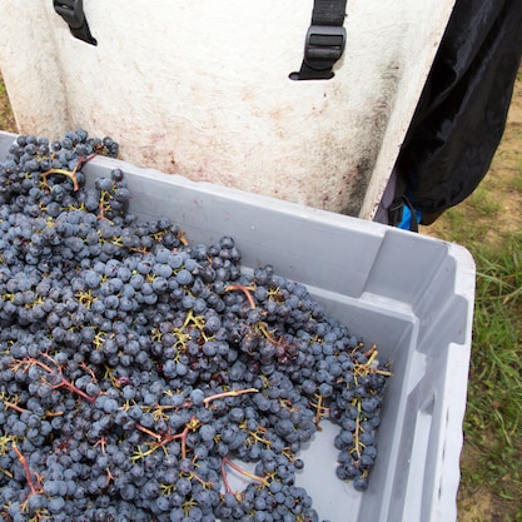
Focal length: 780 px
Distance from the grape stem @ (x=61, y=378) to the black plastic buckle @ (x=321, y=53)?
15.8 in
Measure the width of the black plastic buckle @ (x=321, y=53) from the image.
1.3 in
